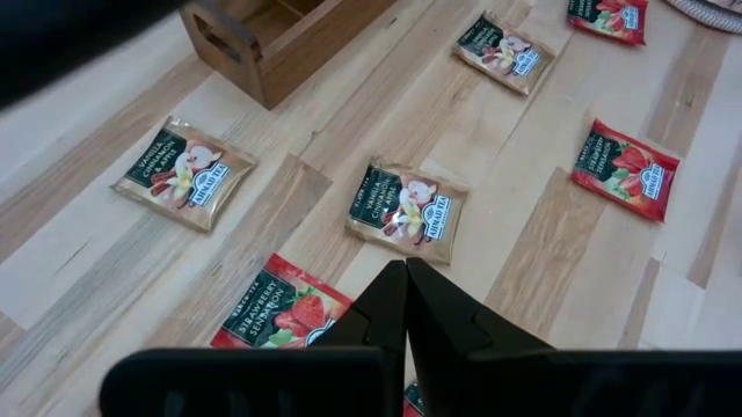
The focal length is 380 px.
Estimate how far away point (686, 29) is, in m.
0.363
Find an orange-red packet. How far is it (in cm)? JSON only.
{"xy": [615, 17], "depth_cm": 35.4}
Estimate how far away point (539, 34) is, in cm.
34.2
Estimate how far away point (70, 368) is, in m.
0.213
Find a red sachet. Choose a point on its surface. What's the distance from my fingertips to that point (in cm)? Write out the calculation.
Where the fingertips would meet: at (408, 278), depth ≈ 11.0 cm
Red sachet: at (622, 169), depth ≈ 29.3 cm
Forward = object depth − fingertip depth = 29.3 − 11.0 = 18.3 cm
Right of the fingertips ≈ 18.5 cm
Down from the fingertips ≈ -5.3 cm
Total distance = √(forward² + right² + down²) = √(18.3² + 18.5² + (-5.3)²) = 26.6 cm
